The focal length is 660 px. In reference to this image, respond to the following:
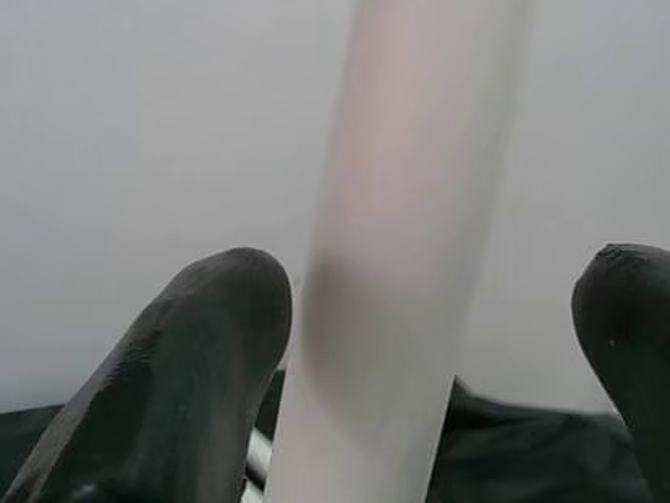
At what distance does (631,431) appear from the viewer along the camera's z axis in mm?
84

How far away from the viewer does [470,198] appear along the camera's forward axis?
4.00 inches

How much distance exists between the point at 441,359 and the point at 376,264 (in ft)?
0.064

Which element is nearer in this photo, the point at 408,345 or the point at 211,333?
the point at 211,333

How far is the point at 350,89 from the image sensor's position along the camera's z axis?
0.105 metres

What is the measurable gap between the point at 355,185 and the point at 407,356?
0.028 meters

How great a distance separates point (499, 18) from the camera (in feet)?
0.323

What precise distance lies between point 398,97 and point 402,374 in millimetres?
43

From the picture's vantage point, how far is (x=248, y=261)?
91 millimetres

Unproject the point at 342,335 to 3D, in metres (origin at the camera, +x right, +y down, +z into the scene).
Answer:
(0.001, 0.013, 0.103)

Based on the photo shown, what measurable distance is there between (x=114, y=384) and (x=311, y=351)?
1.82 inches

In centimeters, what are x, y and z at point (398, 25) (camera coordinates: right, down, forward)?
(1.0, -3.5, 9.9)

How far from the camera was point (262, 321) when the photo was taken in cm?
8.7

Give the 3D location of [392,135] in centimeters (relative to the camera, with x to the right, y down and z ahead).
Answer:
(0.9, -1.8, 9.9)

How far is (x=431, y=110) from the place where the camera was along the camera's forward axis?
0.098 meters

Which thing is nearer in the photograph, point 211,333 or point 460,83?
point 211,333

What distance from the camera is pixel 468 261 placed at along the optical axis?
0.341 ft

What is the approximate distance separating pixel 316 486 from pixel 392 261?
4.0 centimetres

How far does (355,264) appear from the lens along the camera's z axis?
102 millimetres

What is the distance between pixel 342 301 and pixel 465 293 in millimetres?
20

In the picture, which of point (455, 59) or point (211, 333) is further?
point (455, 59)
